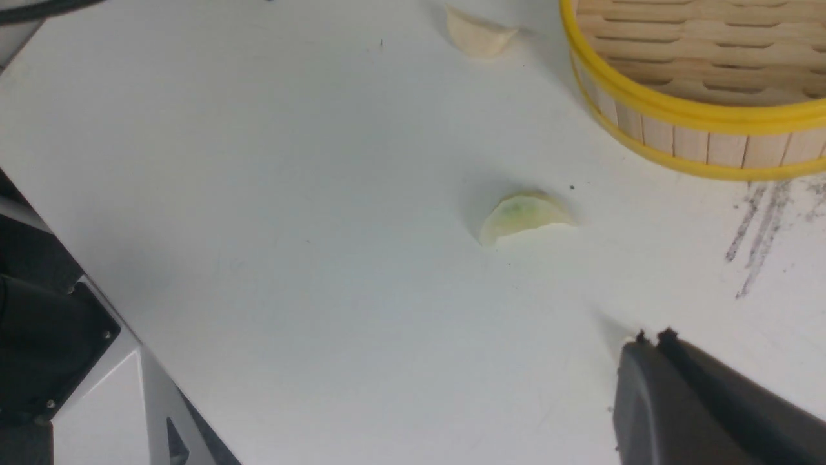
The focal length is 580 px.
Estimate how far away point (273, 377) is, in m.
0.415
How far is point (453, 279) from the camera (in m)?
0.389
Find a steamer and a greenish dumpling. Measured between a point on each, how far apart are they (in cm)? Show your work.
Steamer: at (684, 110), depth: about 30.3 cm
Greenish dumpling: at (526, 217), depth: about 37.5 cm
Offset in the image plane: about 8.6 cm
Depth offset = 37.5 - 30.3 = 7.2 cm
Total distance = sqrt(offset in the image plane^2 + depth offset^2) = sqrt(8.6^2 + 7.2^2) = 11.2 cm
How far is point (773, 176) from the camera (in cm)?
33.3
